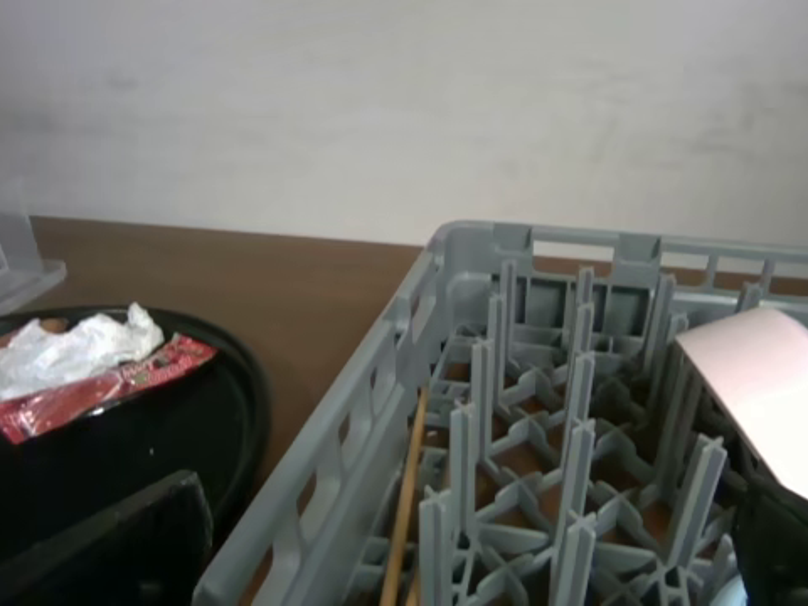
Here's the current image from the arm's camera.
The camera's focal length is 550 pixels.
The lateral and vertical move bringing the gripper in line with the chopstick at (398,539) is three centimetres left and fifteen centimetres down.
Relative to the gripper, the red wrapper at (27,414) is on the left.
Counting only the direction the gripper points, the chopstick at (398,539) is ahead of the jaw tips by twelve centimetres.
